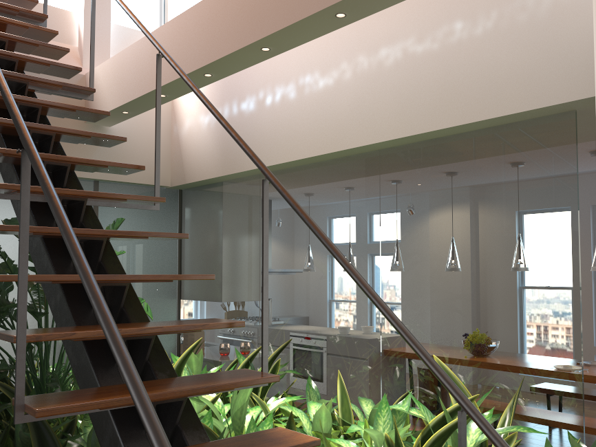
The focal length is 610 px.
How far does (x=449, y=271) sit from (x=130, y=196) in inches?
67.0

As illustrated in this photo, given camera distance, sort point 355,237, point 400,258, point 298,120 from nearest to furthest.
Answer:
point 400,258, point 355,237, point 298,120

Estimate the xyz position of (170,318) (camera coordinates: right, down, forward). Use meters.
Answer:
(-1.12, 0.84, 5.35)

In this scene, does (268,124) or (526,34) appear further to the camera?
(268,124)

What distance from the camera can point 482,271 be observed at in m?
3.10

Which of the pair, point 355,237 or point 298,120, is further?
point 298,120

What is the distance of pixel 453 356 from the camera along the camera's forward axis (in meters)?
3.20

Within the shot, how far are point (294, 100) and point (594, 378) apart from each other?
3.22 m

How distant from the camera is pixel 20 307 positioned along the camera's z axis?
159cm

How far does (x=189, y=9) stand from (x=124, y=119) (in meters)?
1.36

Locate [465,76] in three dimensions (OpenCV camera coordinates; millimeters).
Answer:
(842, -737, 3066)

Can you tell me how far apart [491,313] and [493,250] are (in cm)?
32

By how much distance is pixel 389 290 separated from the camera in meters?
3.57

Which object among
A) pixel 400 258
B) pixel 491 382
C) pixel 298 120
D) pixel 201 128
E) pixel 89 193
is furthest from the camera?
pixel 201 128

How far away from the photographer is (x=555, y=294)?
110 inches

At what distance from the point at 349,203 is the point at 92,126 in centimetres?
233

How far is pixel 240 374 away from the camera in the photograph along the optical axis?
2.02 metres

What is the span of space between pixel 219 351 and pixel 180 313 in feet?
2.25

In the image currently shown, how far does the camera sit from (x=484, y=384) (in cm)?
305

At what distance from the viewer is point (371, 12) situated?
280 cm

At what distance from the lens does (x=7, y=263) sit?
3501 millimetres

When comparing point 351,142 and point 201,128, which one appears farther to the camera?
point 201,128

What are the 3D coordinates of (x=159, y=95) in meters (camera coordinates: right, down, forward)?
(-0.62, -0.58, 2.78)
